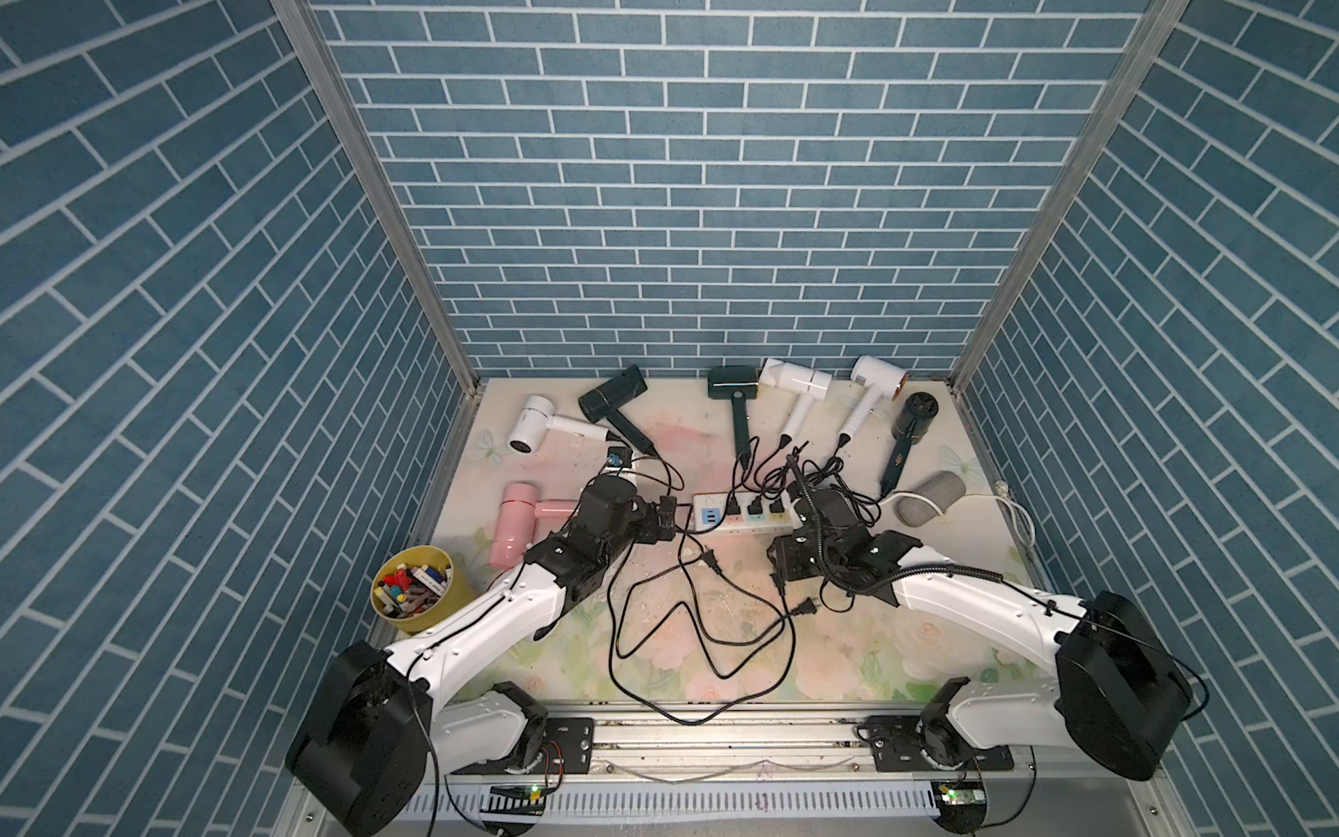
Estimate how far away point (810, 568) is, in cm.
74.7
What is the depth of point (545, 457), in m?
1.096
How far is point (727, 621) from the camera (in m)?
0.873
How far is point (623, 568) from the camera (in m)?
0.929
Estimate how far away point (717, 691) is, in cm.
80.5
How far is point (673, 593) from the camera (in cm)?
90.7
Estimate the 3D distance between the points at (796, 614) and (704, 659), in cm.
17.2
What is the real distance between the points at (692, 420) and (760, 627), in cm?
47.4
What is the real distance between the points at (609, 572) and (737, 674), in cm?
28.2
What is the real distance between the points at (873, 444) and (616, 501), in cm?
68.9
